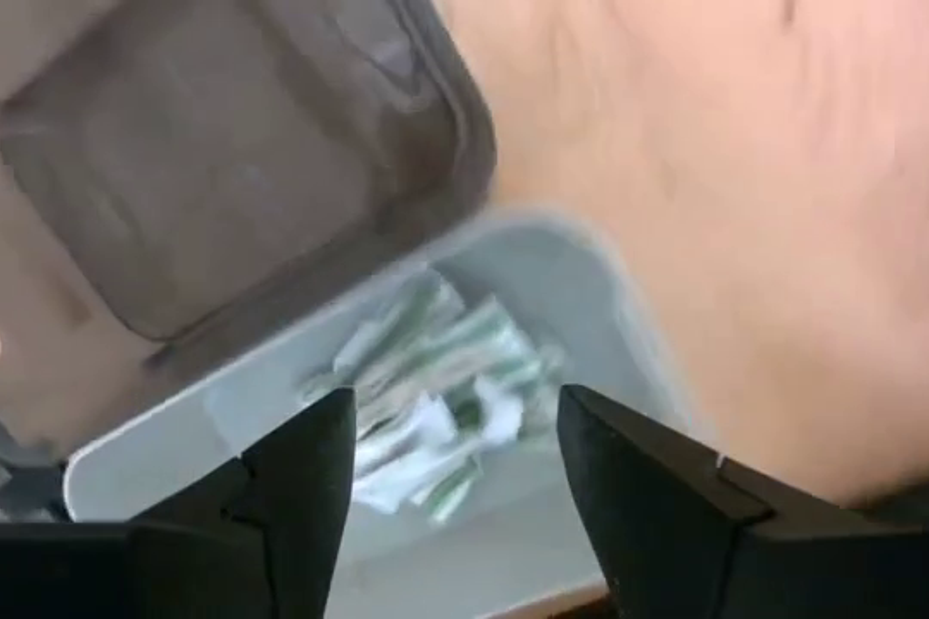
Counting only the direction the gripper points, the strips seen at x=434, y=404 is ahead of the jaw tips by eleven centimetres.
